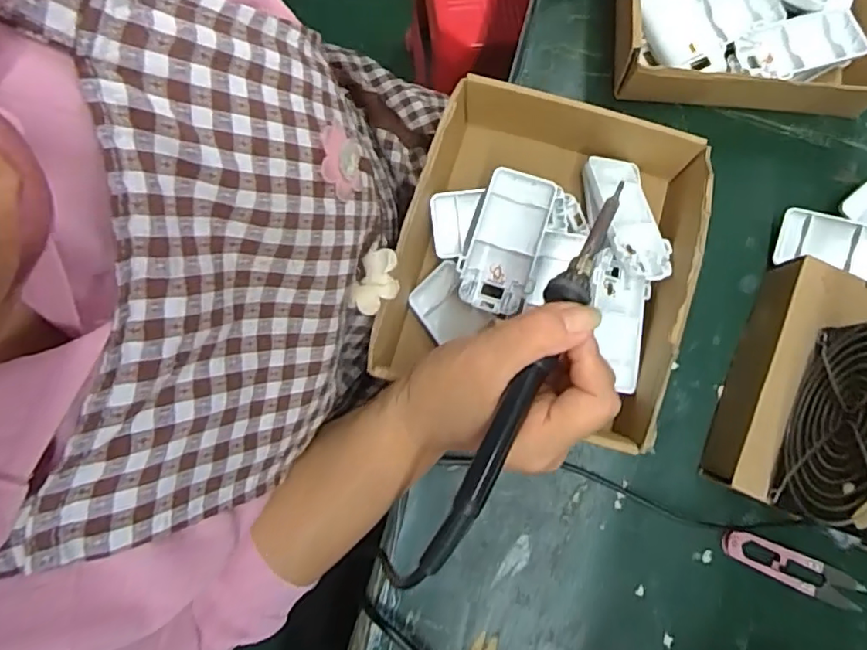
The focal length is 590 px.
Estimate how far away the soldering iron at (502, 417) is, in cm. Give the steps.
Opposite edges: (623, 188), (384, 574)
Real span parallel to the image plane ~ 21.6 cm
Span in pixels = sqrt((623 - 384)**2 + (574 - 188)**2) = 454 px
Depth = focal length * real span / span in pixels = 590 * 21.6 / 454 = 28.1 cm
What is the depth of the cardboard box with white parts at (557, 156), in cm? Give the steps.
Opposite edges: (688, 133), (597, 447)
Real span parallel to the image plane ~ 22.9 cm
Span in pixels = sqrt((688 - 597)**2 + (447 - 133)**2) = 327 px
Depth = focal length * real span / span in pixels = 590 * 22.9 / 327 = 41.3 cm
